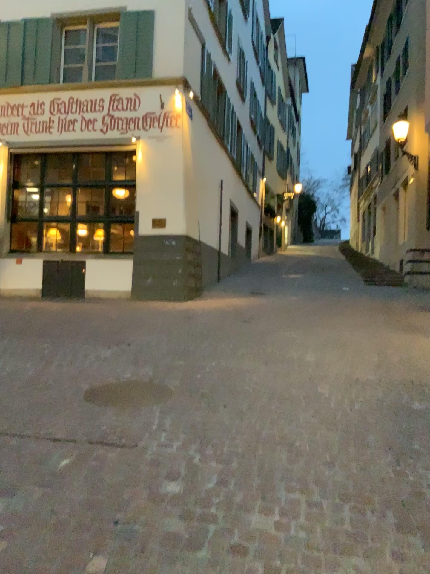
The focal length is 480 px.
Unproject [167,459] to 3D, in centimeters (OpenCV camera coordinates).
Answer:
(-26, 102, 272)

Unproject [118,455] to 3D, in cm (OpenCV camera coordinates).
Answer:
(-55, 101, 276)

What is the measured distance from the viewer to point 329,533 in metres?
2.09

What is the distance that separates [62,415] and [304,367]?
99.1 inches

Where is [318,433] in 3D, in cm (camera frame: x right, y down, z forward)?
(70, 102, 319)

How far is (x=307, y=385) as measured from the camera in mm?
4297

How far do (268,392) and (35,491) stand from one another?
2.15 metres

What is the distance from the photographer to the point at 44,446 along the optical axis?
2.83 m

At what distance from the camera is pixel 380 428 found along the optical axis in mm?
3326

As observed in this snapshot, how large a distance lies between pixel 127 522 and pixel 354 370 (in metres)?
3.38

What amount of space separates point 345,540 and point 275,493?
1.40ft

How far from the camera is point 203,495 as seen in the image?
2355 millimetres

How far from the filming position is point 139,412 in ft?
11.3

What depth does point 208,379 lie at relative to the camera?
4320 millimetres

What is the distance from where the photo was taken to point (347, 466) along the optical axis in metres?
2.72

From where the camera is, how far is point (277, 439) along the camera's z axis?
10.0ft
